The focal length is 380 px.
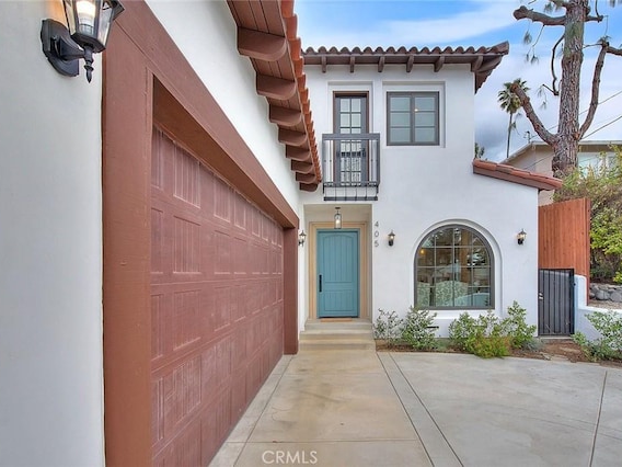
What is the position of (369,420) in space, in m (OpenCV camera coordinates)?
(0.64, 2.03, 4.17)

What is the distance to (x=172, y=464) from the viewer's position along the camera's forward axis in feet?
8.18

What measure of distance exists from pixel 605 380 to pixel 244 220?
577 centimetres

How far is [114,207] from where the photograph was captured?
4.89ft

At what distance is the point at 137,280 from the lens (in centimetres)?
163

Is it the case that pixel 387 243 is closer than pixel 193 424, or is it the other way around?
pixel 193 424

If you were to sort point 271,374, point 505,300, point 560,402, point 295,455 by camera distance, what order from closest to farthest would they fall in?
point 295,455 < point 560,402 < point 271,374 < point 505,300

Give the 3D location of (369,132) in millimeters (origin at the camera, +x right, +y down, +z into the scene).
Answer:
(1311, -2265, 8575)

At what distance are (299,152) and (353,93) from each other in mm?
3444

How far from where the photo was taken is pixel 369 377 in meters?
5.81

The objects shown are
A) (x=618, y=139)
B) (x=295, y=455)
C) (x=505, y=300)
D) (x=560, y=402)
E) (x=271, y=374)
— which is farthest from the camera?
(x=618, y=139)

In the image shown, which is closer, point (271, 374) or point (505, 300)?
point (271, 374)

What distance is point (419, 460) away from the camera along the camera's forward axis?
10.9 feet

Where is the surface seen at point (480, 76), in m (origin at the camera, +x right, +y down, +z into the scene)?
(3.79, -3.52, 8.56)

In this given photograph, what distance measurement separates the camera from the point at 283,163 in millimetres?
6089

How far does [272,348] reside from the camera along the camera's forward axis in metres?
6.08

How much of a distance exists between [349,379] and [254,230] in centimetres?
269

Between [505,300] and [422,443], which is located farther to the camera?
[505,300]

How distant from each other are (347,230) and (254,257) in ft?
16.6

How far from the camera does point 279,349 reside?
6.86 metres

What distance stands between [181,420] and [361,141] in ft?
23.0

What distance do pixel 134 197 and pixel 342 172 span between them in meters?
7.09

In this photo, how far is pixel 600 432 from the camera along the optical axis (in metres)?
3.91
